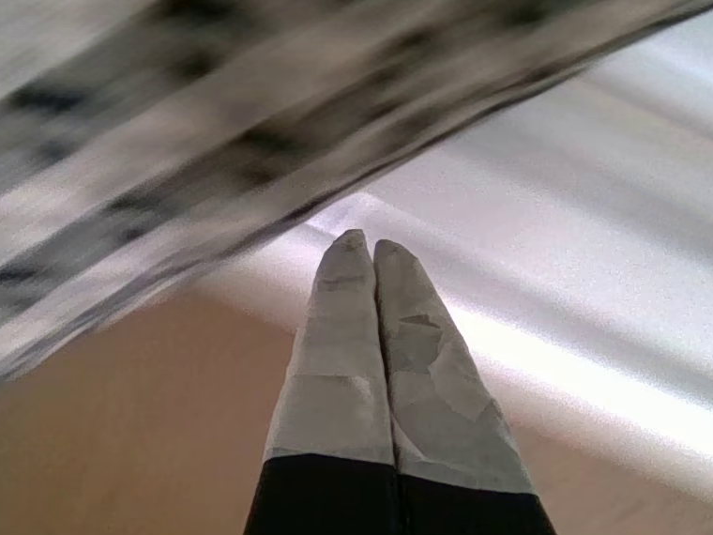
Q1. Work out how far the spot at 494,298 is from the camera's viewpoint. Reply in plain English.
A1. The spot at 494,298 has a depth from the camera of 19.0 centimeters.

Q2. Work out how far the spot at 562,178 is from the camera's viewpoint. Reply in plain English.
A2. The spot at 562,178 has a depth from the camera of 17.9 centimeters.

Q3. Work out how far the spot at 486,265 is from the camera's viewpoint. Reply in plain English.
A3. The spot at 486,265 has a depth from the camera of 18.7 centimeters.

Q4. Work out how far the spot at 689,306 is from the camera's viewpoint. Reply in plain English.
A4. The spot at 689,306 has a depth from the camera of 18.8 centimeters.

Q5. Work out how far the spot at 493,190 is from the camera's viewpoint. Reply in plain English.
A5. The spot at 493,190 has a depth from the camera of 18.0 centimeters.

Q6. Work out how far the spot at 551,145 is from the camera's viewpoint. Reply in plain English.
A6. The spot at 551,145 has a depth from the camera of 17.7 centimeters.

